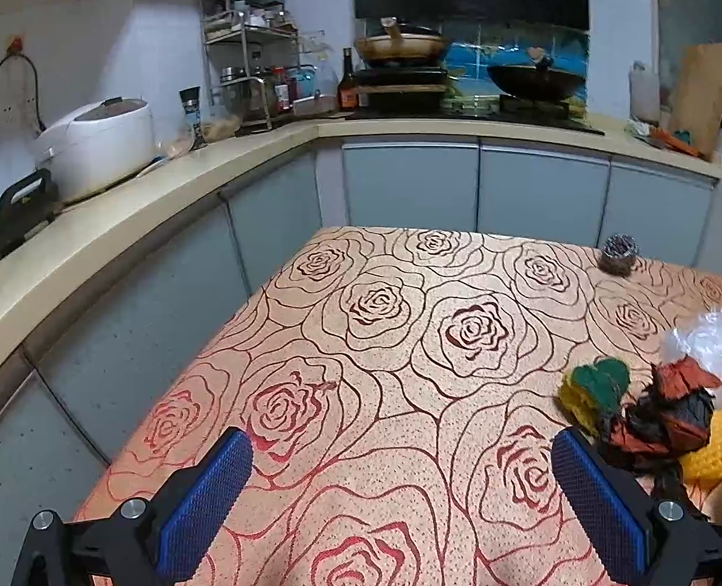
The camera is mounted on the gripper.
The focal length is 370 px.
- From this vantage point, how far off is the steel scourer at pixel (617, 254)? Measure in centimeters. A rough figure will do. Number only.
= 36
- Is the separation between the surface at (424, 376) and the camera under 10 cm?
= no
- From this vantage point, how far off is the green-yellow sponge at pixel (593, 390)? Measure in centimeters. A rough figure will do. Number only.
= 19
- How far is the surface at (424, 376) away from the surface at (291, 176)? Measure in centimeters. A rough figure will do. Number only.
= 73
